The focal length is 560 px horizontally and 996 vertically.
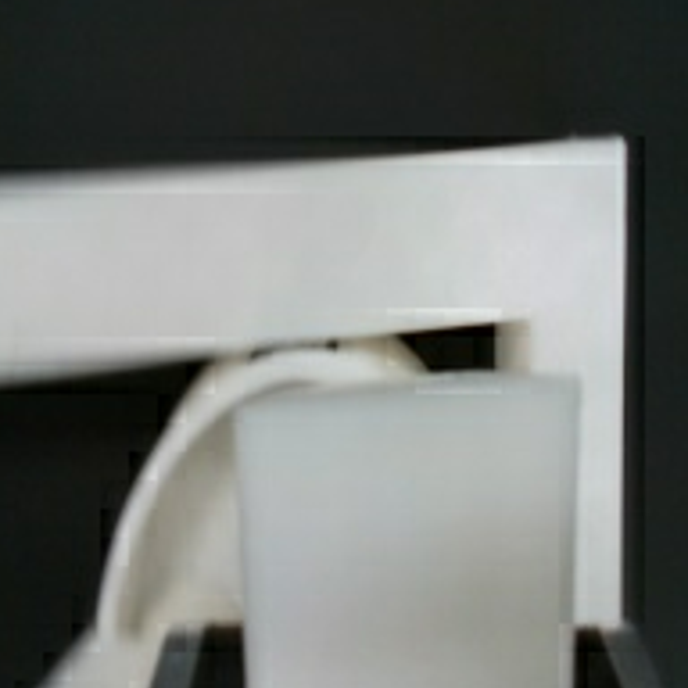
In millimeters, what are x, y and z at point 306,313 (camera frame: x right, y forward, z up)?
(-8, 120, 4)

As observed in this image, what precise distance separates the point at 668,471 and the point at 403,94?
93 millimetres

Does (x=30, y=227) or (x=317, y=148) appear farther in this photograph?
(x=317, y=148)

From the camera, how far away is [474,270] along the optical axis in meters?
0.119

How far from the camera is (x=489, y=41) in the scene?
14.2cm

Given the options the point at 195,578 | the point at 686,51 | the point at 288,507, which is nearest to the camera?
the point at 288,507

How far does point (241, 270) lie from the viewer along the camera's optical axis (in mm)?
119

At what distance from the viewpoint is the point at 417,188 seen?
117mm

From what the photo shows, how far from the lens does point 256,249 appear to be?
0.119 meters

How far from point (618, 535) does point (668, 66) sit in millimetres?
70

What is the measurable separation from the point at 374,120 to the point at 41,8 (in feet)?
0.273

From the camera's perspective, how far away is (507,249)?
4.65 inches

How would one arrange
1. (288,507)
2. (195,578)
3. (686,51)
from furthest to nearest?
(195,578) > (686,51) > (288,507)

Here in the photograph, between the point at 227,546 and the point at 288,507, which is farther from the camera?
the point at 227,546

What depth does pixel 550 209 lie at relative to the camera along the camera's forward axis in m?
0.117

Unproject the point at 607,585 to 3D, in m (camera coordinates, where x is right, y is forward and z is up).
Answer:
(0.059, 0.125, -0.030)

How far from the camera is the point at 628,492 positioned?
0.154 m

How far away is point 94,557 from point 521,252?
12.0 cm

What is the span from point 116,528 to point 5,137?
6.3cm

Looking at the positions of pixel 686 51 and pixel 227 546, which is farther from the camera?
pixel 227 546

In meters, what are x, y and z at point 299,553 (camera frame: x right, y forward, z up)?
(-0.008, 0.103, -0.022)

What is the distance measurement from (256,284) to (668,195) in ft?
0.352

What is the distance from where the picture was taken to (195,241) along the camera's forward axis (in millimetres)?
119
